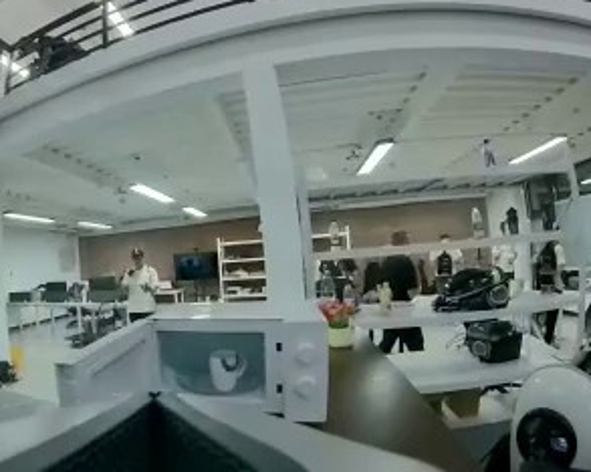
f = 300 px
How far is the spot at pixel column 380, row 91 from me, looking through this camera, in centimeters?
It's about 291.0 cm away.
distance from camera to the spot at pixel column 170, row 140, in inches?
Roughly 123.7 in from the viewpoint.
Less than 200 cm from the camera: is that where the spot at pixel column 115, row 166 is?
no
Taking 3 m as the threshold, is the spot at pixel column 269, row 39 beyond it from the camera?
no
